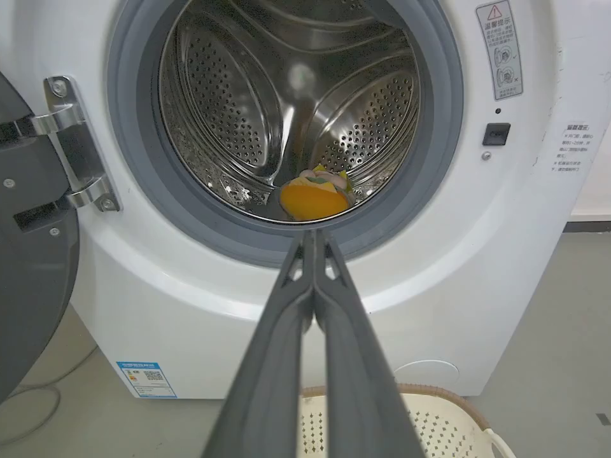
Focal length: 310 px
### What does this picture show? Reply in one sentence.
A grey gripper points toward an open white washing machine with an orange and yellow item in its drum and a cream-coloured basket in front.

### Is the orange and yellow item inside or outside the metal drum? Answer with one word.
Inside

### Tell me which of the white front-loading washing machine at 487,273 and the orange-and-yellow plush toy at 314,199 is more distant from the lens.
the orange-and-yellow plush toy

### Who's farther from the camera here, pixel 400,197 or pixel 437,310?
pixel 437,310

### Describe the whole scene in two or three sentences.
A white front-loading washing machine stands on a grey floor with its round door swung open to the left, and a soft-looking orange and yellow item lies at the bottom of its metal drum. A dark grey gripper reaches in from the bottom of the picture toward the opening. Below it, a cream-coloured basket with small holes and a brown rim sits in front of the machine.

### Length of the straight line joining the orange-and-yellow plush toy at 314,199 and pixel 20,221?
approx. 41.7 cm

